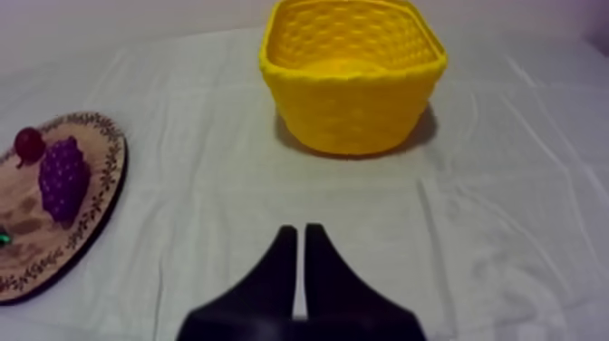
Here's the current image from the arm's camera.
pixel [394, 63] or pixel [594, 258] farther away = pixel [394, 63]
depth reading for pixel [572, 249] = 269 mm
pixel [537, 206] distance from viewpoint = 307 mm
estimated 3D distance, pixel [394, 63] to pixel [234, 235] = 302 mm
